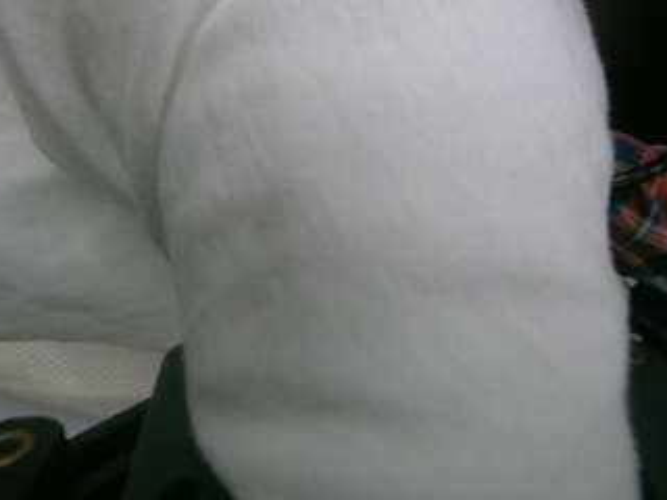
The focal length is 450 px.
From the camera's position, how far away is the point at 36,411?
27.5 centimetres

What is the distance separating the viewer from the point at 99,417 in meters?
0.287

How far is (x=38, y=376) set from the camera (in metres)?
0.282

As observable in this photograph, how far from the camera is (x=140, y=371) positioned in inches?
12.26

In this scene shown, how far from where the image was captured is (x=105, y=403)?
29.2cm

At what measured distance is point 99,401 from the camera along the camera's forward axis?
29.1 cm

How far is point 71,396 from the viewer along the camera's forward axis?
284mm

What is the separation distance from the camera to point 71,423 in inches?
10.98
